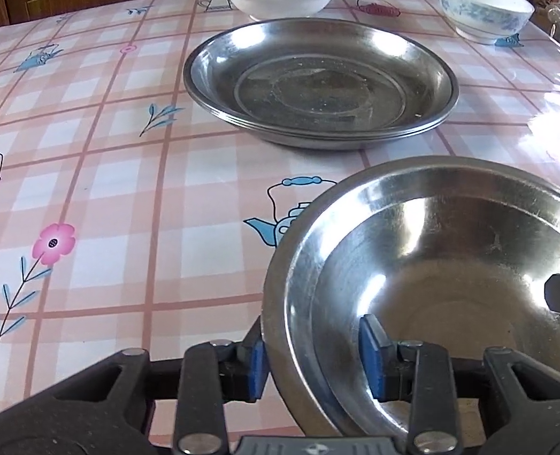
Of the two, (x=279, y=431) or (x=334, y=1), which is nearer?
(x=279, y=431)

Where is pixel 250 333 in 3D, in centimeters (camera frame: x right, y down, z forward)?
(-1.0, 3.4, 12.5)

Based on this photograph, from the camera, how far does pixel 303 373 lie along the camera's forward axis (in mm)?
115

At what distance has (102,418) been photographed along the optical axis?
6.3cm

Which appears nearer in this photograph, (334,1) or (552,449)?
(552,449)

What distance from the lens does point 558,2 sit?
76.1 centimetres

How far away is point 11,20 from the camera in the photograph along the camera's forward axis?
61.8 cm

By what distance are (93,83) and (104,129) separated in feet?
0.290

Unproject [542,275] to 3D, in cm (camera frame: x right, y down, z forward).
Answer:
(12.3, 2.2, 15.9)

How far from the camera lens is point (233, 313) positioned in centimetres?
18.8

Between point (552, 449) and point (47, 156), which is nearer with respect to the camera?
point (552, 449)

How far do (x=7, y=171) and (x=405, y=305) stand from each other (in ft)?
0.979

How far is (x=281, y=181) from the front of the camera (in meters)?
0.244

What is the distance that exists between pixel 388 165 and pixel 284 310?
8.8 centimetres

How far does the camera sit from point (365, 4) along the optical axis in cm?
47.0

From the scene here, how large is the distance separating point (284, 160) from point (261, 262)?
79 millimetres

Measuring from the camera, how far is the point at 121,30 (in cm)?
42.2
